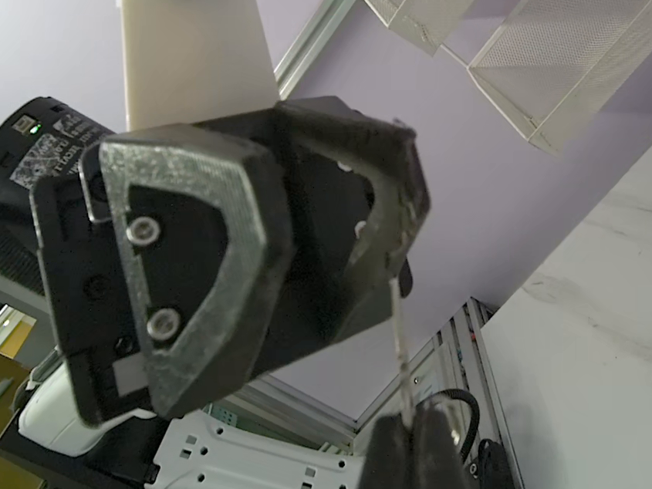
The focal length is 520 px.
1. Where along the depth axis is point (363, 65), counting from the camera in mm?
roughly 584 mm
2. Say the depth of point (608, 139). Measure in mm.
roughly 606 mm
3. How big is the depth gap between point (586, 158) and point (606, 438) in mm?
roughly 146 mm
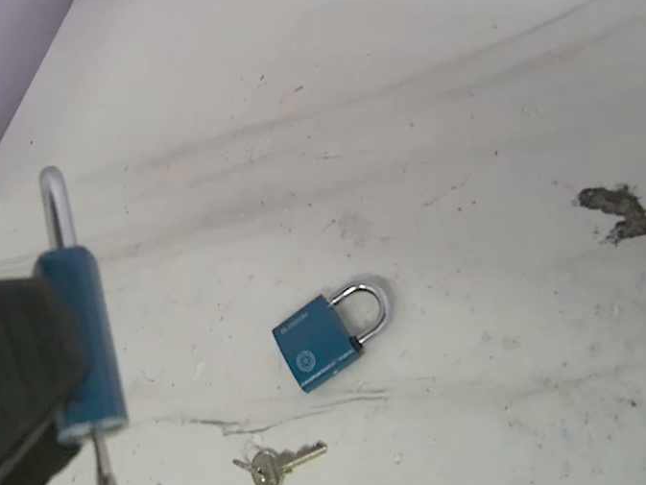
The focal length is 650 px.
4. Where along the depth axis is point (298, 280), counting from the camera in mm?
roughly 401 mm
5. Say the depth of point (514, 277). Measure in mm.
roughly 356 mm
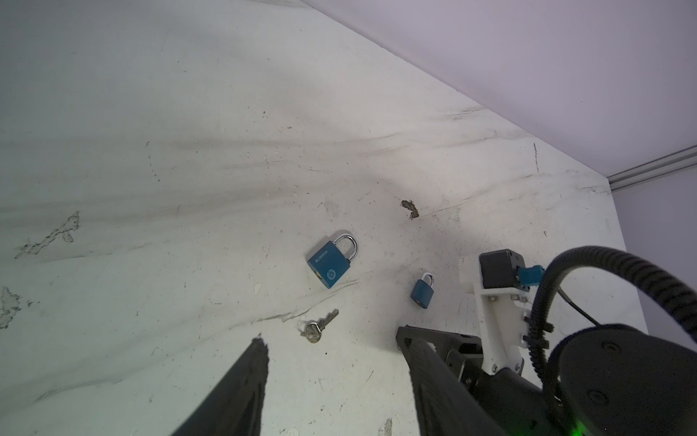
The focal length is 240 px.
6. Where along the depth axis is point (439, 352), counting from the camera in mm?
roughly 214 mm
7. Say the depth of point (289, 416). Measure in mm.
roughly 230 mm
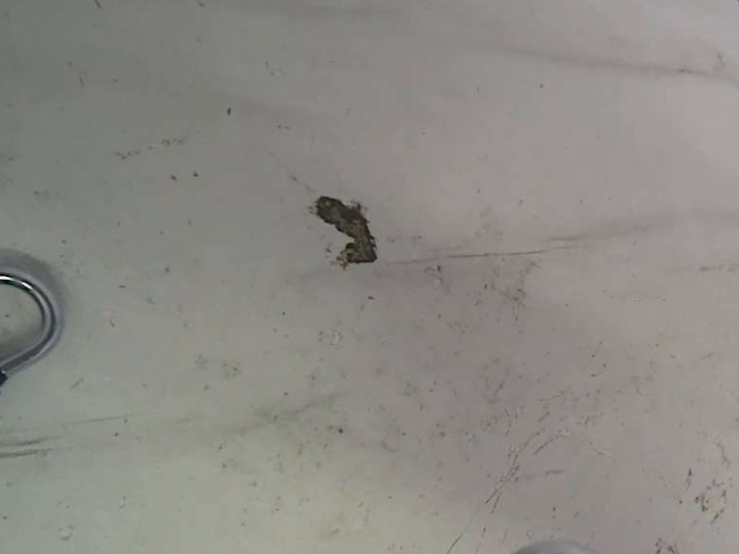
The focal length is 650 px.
8. Where along the depth axis is point (522, 538), counting from the camera in mm?
roughly 303 mm
9. Say the depth of point (565, 529). Measure in mm.
roughly 313 mm
